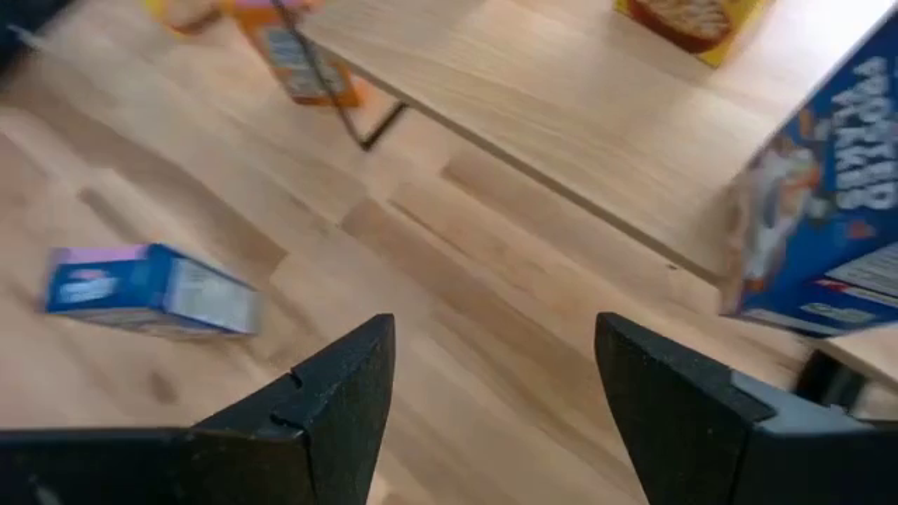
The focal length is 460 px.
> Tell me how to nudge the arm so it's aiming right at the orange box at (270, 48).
left: 6.8 inches, up: 3.3 inches
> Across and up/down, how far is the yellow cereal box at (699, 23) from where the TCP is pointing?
right: 4.5 inches, up: 3.4 inches
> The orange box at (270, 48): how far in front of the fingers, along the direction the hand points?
12.8 inches
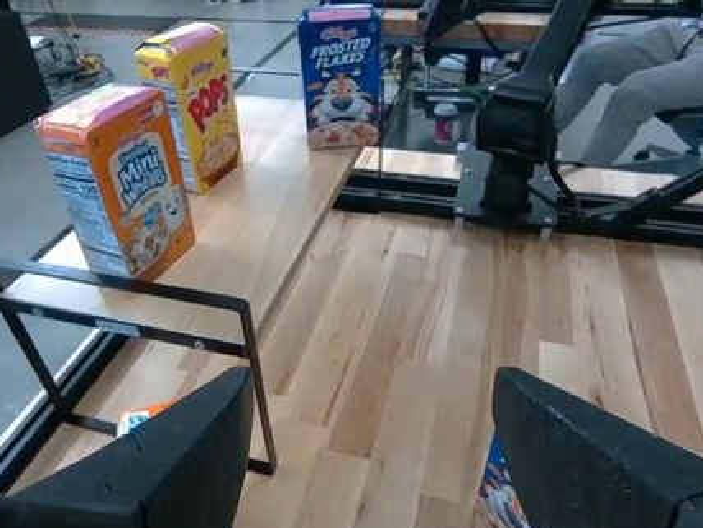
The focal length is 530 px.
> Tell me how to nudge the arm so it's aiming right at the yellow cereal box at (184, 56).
left: 5.0 inches, up: 3.7 inches
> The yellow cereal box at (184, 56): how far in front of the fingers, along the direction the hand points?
14.2 inches
